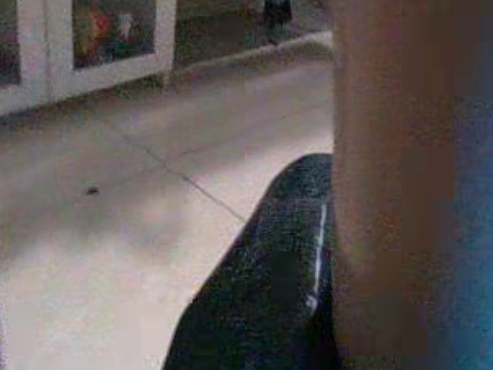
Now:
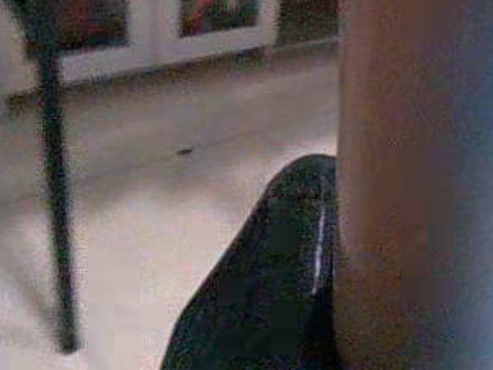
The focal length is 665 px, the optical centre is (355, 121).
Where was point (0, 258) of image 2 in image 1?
out of view
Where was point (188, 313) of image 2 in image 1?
on the gripper
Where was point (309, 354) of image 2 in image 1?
on the gripper
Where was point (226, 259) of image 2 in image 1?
on the gripper
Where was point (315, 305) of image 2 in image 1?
on the gripper
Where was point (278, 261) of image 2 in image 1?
on the gripper
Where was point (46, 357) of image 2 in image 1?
out of view
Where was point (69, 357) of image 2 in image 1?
out of view
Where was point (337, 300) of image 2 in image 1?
on the gripper
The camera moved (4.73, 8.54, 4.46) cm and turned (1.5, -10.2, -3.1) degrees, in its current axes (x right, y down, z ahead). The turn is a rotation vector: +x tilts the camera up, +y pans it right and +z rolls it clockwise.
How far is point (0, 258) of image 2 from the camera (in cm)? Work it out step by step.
In image 1: out of view, so can't triangulate
Depth by eye ≈ 95.6 cm
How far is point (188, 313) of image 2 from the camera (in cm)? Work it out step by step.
In image 1: it moves with the camera, so can't triangulate
Depth by eye ≈ 6.6 cm
